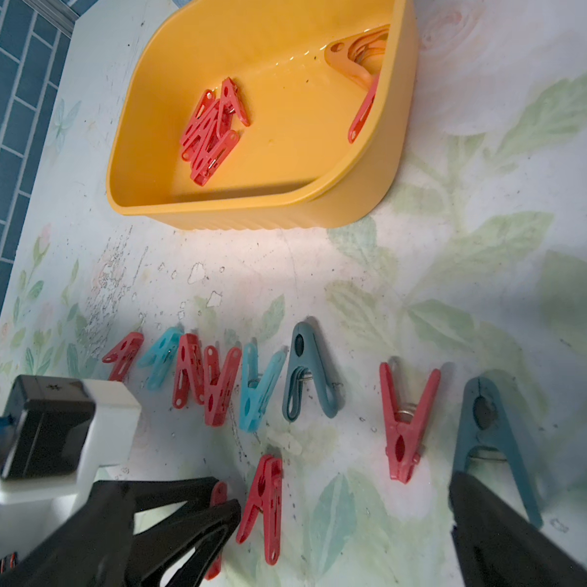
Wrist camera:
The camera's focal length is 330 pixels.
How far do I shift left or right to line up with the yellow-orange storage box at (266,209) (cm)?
1.0 cm left
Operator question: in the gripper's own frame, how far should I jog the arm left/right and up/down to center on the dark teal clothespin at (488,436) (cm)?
9.2 cm right, 2.8 cm down
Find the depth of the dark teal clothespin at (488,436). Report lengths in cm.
approx. 14.8 cm
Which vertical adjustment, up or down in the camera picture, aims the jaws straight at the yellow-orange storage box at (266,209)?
up
